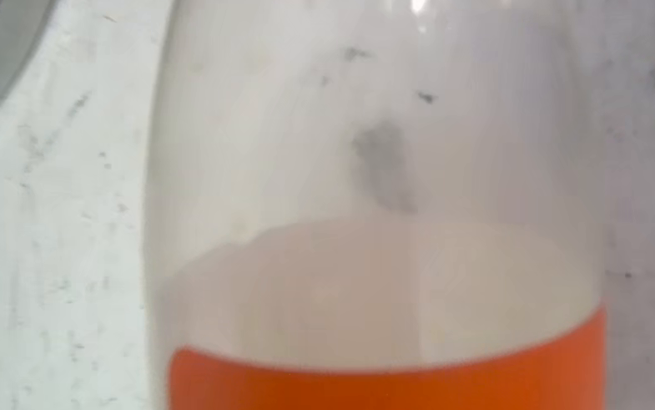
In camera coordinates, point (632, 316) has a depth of 0.116 m.
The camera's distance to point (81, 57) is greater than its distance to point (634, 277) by 0.069 m.
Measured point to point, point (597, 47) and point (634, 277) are 0.047 m apart.
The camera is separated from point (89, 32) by 0.182 m.
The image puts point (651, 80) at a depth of 0.109 m.
